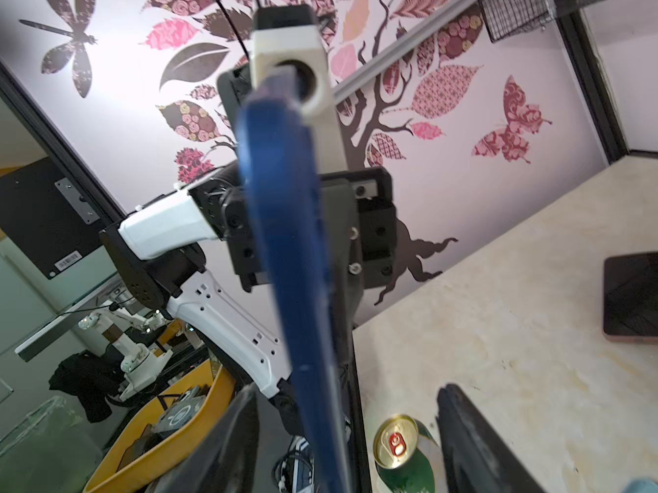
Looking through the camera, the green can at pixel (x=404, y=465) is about 331 mm away.
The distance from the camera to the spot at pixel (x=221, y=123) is 703 mm.
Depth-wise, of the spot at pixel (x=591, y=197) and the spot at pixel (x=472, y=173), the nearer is the spot at pixel (x=591, y=197).
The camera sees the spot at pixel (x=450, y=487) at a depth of 84 mm.
